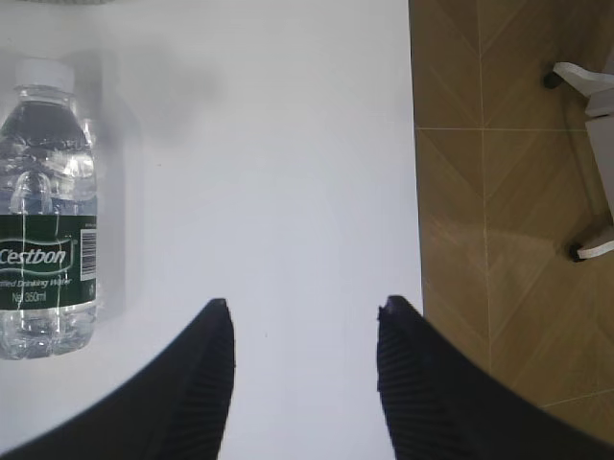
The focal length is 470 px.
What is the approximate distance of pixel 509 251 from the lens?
1.345 meters

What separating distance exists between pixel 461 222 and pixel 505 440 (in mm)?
1286

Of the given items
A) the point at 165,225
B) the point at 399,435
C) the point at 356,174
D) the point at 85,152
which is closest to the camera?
the point at 399,435

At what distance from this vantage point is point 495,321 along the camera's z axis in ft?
4.362

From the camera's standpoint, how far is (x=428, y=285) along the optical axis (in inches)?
49.23

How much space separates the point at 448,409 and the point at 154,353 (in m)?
0.315

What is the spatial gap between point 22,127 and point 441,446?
29.2 cm

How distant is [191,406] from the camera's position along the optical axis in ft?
0.257

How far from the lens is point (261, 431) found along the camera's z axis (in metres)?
0.371

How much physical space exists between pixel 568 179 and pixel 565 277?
0.292m

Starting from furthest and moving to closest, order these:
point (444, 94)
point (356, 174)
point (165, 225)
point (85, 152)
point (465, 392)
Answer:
point (444, 94)
point (356, 174)
point (165, 225)
point (85, 152)
point (465, 392)

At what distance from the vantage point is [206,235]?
14.14 inches

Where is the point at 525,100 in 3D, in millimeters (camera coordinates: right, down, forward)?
(615, -320, 1354)

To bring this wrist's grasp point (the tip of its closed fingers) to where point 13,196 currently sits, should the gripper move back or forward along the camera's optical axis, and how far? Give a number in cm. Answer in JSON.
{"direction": "forward", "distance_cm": 14.8}

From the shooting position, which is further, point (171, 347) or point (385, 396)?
point (385, 396)

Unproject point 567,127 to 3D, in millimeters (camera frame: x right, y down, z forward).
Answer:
(763, -249, 1405)

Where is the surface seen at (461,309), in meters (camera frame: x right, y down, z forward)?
(0.415, 0.265, 1.289)

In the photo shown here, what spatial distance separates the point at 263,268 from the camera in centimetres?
37.3

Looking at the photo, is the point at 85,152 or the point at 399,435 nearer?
the point at 399,435

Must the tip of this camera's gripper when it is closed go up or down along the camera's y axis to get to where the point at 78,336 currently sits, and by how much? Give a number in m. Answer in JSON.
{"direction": "down", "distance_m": 0.050}

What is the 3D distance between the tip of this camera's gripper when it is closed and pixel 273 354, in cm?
27.0

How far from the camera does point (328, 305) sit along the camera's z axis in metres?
0.390

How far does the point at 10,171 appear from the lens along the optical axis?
10.68 inches

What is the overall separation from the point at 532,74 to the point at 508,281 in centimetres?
59.8

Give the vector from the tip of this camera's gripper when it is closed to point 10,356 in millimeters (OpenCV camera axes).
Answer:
(-170, 57, 150)

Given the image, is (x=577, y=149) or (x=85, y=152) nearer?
(x=85, y=152)

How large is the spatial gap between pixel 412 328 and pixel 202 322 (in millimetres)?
44
